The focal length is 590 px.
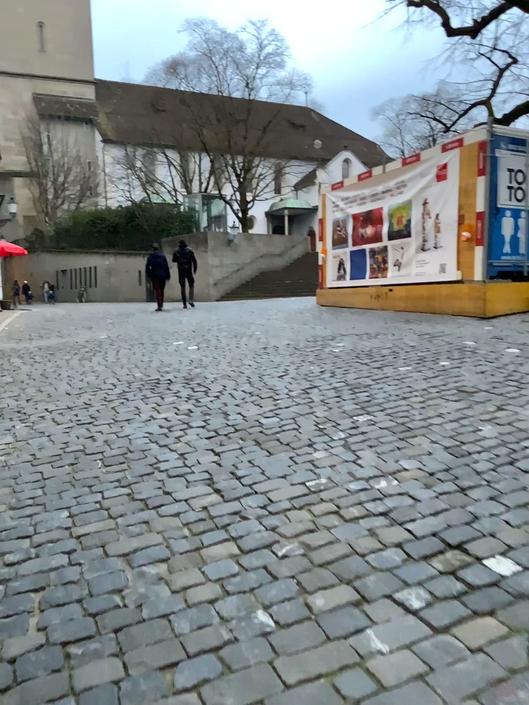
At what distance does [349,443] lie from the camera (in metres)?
3.73

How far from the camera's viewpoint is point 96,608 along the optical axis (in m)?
2.13

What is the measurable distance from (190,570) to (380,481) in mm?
1210

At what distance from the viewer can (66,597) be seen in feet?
7.23

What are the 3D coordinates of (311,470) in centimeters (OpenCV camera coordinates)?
(27, 72, 333)

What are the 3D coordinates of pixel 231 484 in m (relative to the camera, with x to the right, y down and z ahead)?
(-0.17, 0.76, 3.19)

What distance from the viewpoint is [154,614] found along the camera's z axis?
2.09 m

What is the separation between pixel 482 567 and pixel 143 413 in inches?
119

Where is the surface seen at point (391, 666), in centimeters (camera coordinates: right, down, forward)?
(39, 98, 179)

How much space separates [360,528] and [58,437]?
2.43 meters

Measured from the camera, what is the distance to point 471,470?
126 inches

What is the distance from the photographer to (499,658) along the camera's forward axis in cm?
180

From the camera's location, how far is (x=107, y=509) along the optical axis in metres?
2.94

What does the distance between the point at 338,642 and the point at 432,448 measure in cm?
185

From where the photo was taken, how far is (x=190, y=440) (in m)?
3.98

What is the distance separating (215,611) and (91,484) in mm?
1436

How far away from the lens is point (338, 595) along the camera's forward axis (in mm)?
2166
